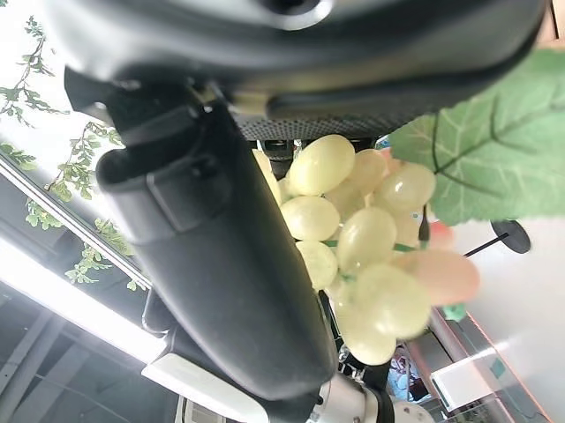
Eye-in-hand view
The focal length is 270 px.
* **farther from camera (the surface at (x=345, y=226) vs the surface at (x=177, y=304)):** The surface at (x=345, y=226)
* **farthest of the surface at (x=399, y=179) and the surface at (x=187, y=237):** The surface at (x=399, y=179)
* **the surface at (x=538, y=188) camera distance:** 0.09 meters
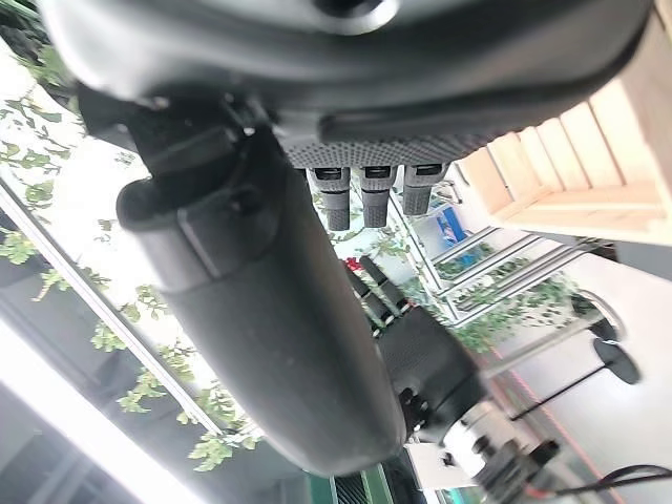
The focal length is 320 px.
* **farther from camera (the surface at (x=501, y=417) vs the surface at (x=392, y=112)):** The surface at (x=501, y=417)
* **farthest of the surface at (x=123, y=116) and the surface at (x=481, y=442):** The surface at (x=481, y=442)
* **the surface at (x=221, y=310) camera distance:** 0.06 meters
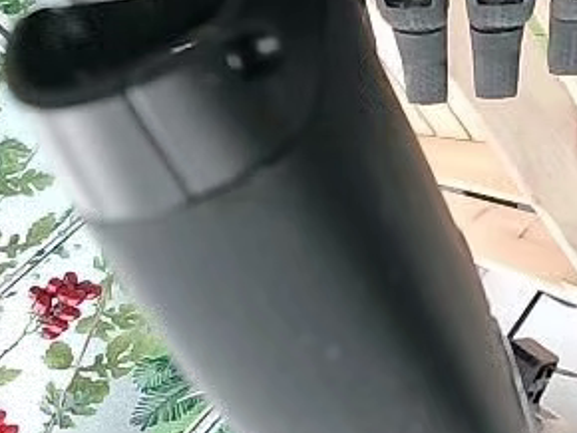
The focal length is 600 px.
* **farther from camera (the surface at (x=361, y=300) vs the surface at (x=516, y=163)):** The surface at (x=516, y=163)
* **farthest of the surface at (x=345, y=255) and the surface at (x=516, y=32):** The surface at (x=516, y=32)
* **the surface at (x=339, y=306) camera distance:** 0.07 meters
